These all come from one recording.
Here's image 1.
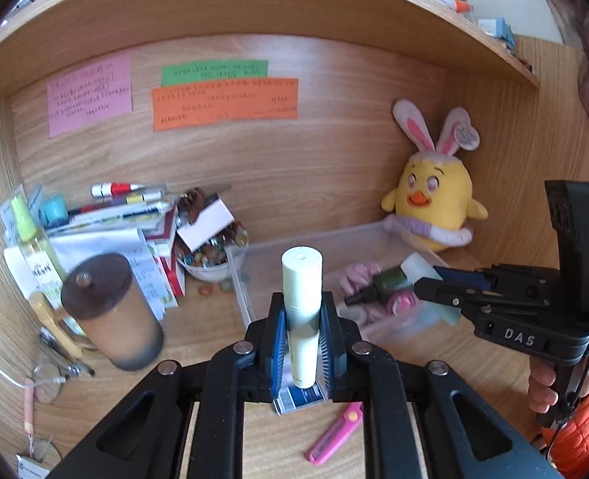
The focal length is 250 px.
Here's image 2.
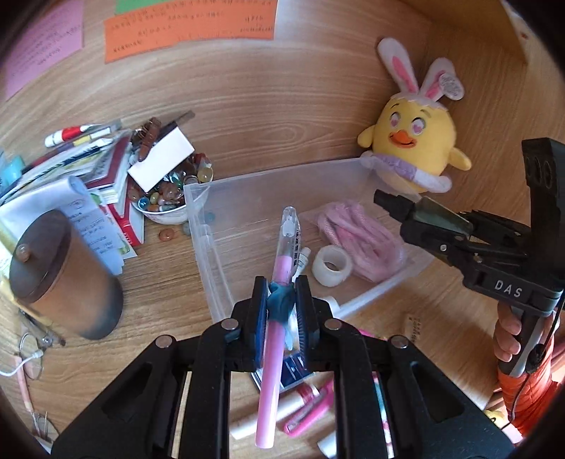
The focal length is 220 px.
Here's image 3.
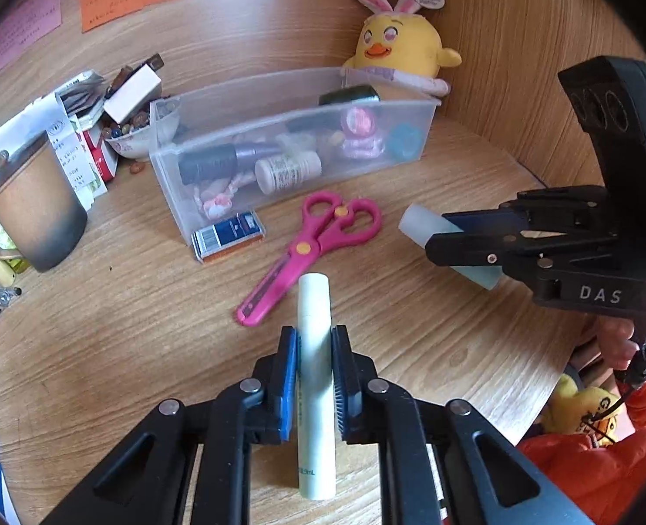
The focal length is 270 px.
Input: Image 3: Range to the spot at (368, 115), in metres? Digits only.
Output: 0.188
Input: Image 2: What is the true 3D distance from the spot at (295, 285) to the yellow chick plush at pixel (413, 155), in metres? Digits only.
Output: 0.290
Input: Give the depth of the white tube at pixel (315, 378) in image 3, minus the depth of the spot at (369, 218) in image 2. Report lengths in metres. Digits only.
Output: -0.156
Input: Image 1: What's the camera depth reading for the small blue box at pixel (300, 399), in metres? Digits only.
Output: 0.210
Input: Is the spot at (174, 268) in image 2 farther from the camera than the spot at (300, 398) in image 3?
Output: yes
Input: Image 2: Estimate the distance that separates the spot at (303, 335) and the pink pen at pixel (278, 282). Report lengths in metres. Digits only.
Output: 0.042
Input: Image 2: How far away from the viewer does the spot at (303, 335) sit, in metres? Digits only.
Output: 0.074
